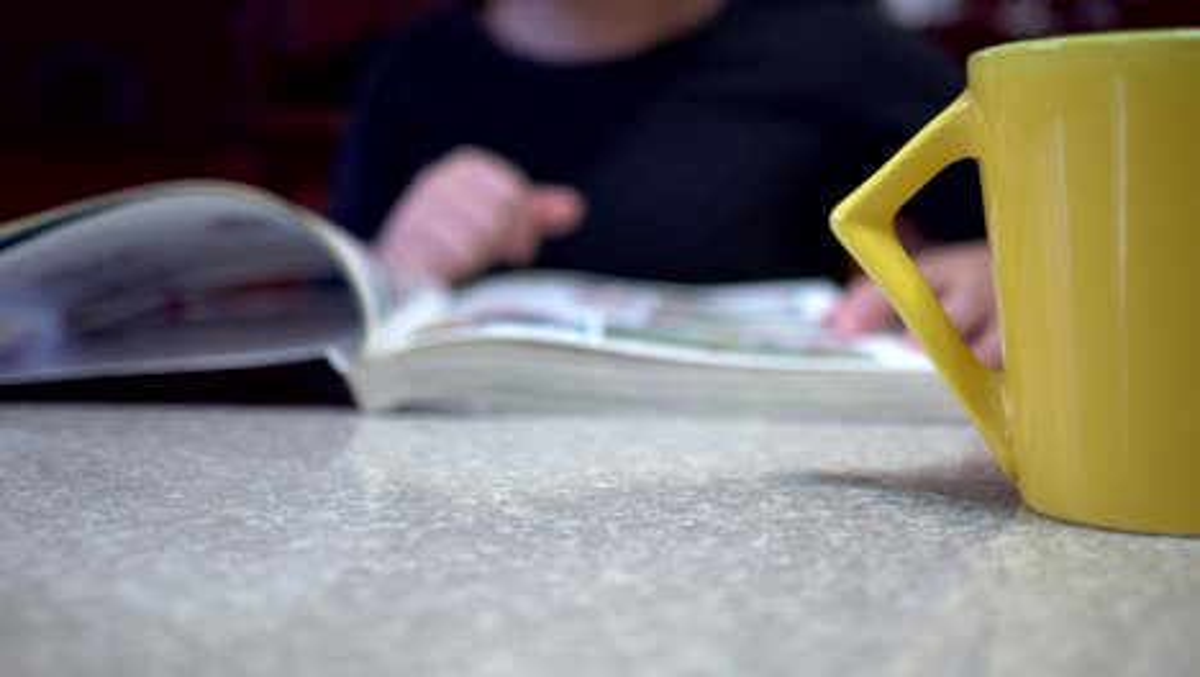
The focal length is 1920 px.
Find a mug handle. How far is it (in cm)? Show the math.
Position in the image: (908, 283)
Edges: (898, 155), (1011, 478)
Size in pixels = √((1011 - 898)² + (478 - 155)²) = 342 px
Actual size ≈ 6.6 cm
Depth = focal length · actual size / size in pixels = 1920 · 6.6 / 342 = 37.1 cm
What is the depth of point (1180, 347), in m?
0.34
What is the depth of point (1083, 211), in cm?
34.4
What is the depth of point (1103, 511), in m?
0.35
